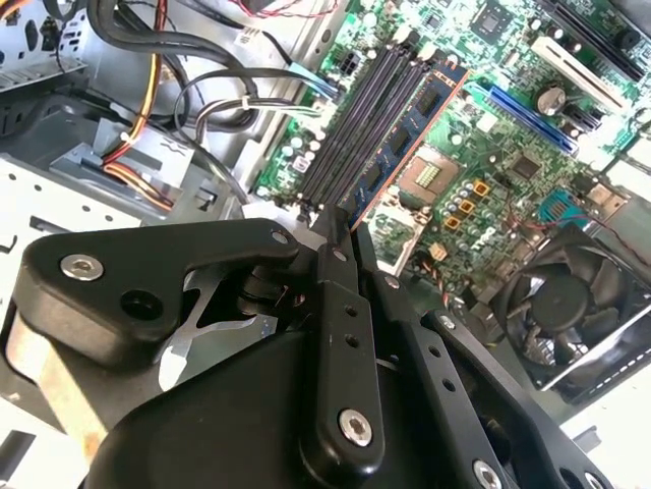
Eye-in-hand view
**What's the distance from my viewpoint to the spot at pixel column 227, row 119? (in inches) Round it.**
Seen from the camera, the spot at pixel column 227, row 119 lies at a depth of 13 inches.

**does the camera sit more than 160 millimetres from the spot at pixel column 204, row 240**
no

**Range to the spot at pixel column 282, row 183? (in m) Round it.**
The camera is separated from the spot at pixel column 282, row 183 by 0.33 metres.

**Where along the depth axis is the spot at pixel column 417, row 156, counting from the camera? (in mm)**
The distance between the lens and the spot at pixel column 417, row 156 is 320 millimetres.

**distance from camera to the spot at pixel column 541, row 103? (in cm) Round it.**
Measured from the camera, the spot at pixel column 541, row 103 is 30 centimetres away.

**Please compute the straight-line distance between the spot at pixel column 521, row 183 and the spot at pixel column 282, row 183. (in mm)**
The straight-line distance between the spot at pixel column 521, row 183 and the spot at pixel column 282, row 183 is 201 millimetres.

